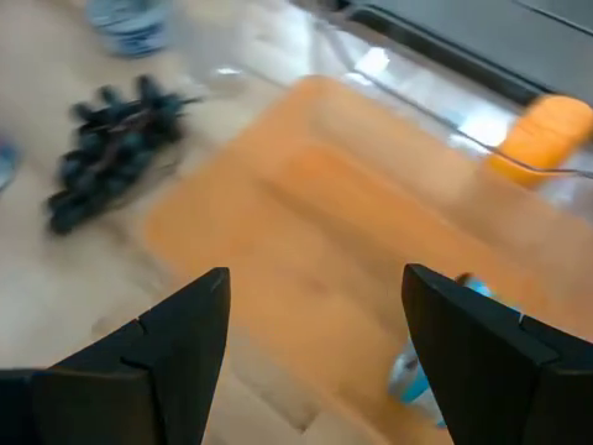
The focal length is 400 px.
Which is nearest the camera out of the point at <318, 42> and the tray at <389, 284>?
The tray at <389, 284> is closer to the camera.
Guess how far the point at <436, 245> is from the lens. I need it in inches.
The depth is 12.6 inches.
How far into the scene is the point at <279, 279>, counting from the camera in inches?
Depth: 11.9 inches.
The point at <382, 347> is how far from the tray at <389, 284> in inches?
roughly 1.9 inches
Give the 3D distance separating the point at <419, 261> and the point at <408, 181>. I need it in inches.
About 2.6 inches.
